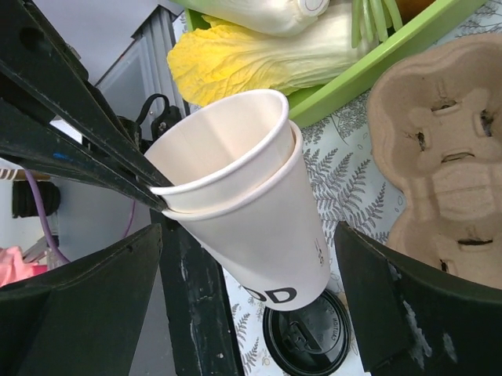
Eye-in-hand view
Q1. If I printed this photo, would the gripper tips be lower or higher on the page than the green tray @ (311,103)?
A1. lower

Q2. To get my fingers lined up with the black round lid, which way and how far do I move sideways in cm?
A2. right by 5.9

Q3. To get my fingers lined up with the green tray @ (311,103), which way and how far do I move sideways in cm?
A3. right by 5.2

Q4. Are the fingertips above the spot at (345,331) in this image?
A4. yes

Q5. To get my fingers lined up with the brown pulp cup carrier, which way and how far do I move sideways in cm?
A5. right by 15.2

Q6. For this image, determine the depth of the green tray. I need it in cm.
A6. 26.4

